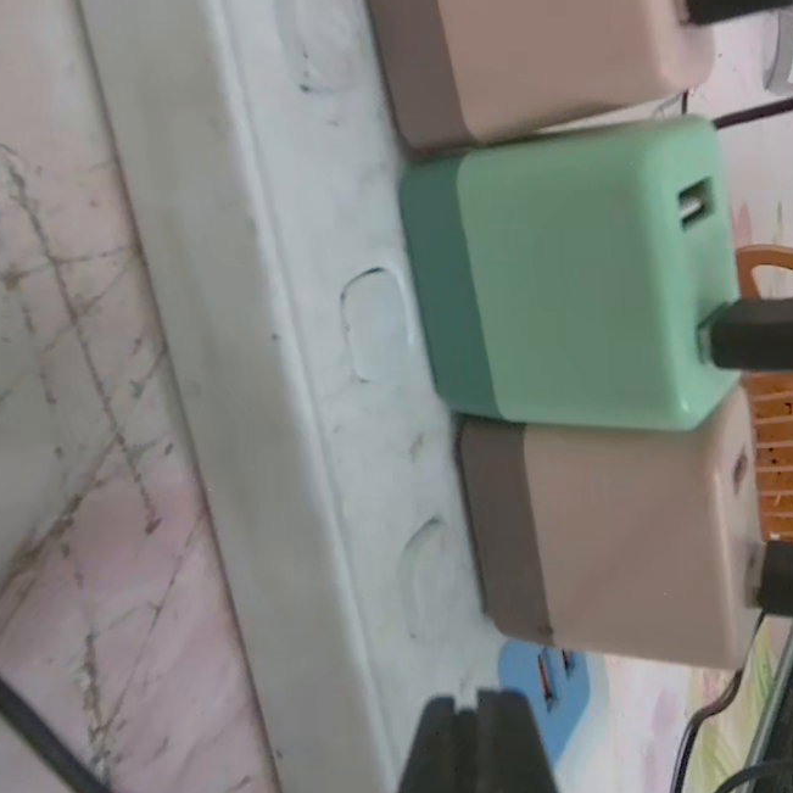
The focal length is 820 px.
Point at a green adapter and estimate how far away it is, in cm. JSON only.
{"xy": [565, 233], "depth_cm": 11.9}
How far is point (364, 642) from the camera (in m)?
0.124
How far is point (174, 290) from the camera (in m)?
0.121
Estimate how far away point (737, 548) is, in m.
0.134
